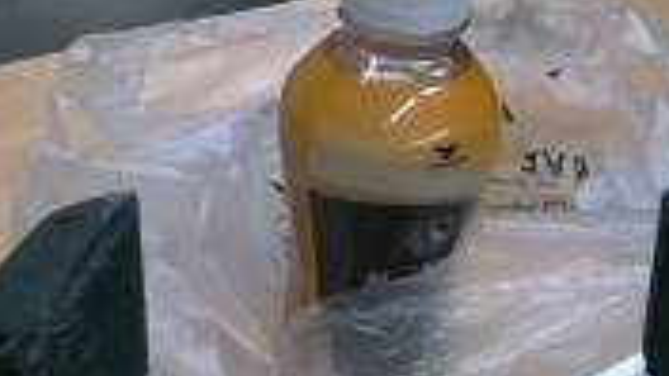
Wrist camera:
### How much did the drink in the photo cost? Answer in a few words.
Can't tell from the photo.

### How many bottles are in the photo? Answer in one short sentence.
There is one bottle in the photo.

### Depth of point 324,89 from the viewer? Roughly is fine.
About 20 centimetres.

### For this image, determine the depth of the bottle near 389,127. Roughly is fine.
Estimated at 20 centimetres.

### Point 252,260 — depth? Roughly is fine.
Approximately 26 centimetres.

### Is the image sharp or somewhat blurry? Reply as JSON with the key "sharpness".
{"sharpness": "somewhat blurry"}

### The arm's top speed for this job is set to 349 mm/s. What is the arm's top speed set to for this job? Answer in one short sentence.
The arm's top speed is set to 349 mm/s.

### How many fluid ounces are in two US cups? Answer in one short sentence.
Two US cups are 16 US fluid ounces.

